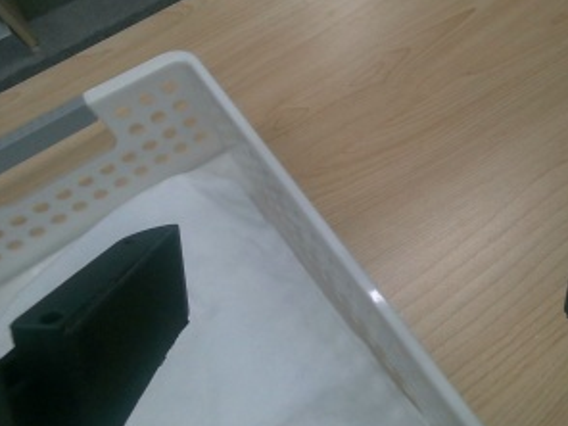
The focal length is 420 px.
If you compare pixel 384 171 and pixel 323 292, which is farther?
pixel 384 171

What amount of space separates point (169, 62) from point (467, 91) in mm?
209

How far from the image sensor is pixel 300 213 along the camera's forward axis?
199 millimetres

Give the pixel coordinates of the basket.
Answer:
[309,236]

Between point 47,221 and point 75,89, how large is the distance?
0.147 meters

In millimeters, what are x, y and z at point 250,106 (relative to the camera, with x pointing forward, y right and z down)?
(332, -25, -83)

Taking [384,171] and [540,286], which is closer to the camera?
[540,286]

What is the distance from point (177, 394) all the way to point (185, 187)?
12.2 centimetres

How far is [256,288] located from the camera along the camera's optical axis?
0.803ft

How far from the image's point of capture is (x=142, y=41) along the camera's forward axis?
38.8 centimetres

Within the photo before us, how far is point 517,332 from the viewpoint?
221 mm

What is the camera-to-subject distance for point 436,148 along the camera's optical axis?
0.283 m

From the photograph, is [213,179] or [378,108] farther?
[378,108]

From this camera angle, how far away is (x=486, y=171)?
26.8cm

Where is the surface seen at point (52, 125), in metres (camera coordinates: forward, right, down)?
(0.243, -0.125, -0.048)

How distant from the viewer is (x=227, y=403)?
21.9cm

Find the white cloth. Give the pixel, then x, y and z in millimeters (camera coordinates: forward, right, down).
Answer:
(242, 369), at (225, -21, 83)

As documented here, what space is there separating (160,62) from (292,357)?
18.2 centimetres

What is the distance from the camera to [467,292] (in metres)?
0.236
